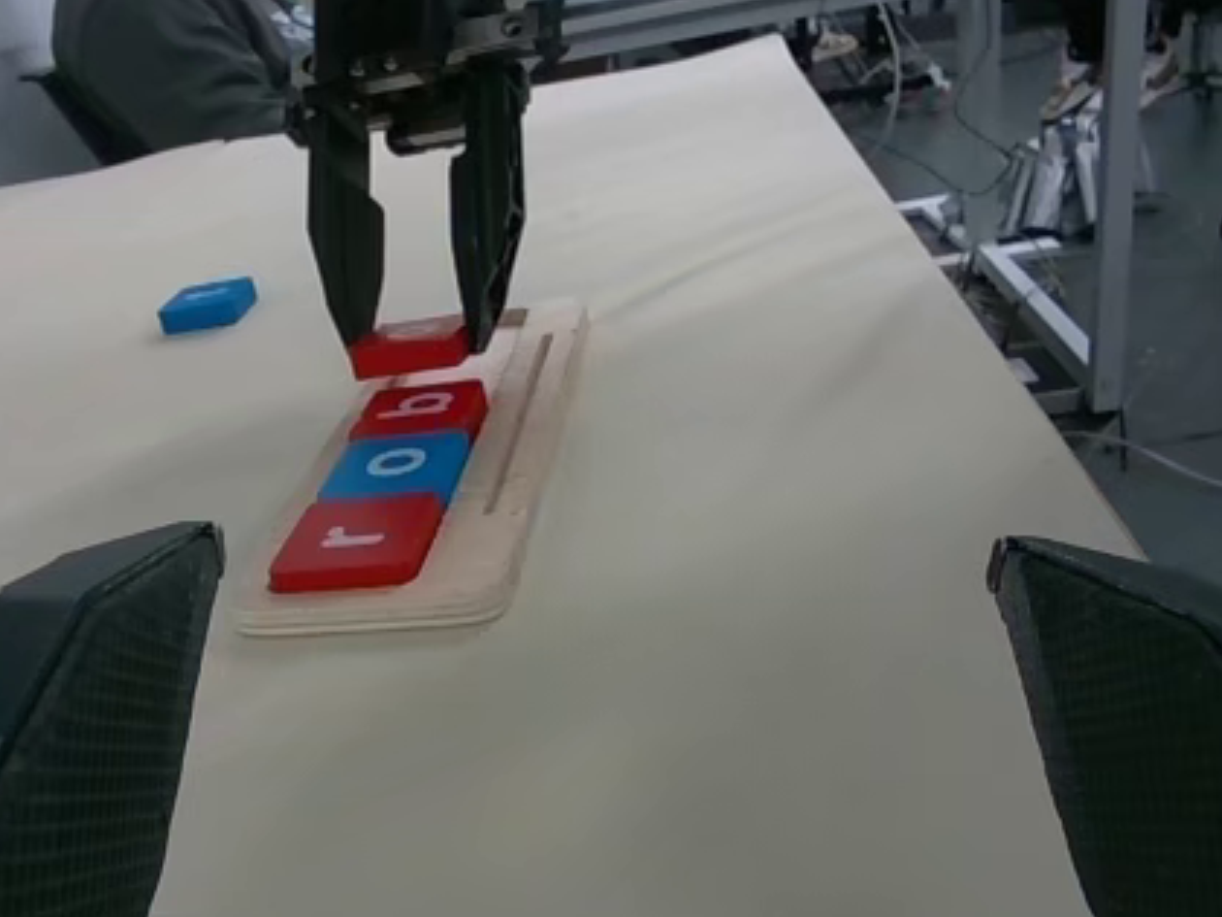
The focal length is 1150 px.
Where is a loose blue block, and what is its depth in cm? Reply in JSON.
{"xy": [210, 310], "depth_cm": 40.2}
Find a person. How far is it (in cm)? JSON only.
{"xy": [149, 1], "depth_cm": 89.8}
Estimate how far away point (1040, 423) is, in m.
0.239
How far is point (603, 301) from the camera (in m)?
0.343
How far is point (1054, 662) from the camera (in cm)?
9.1
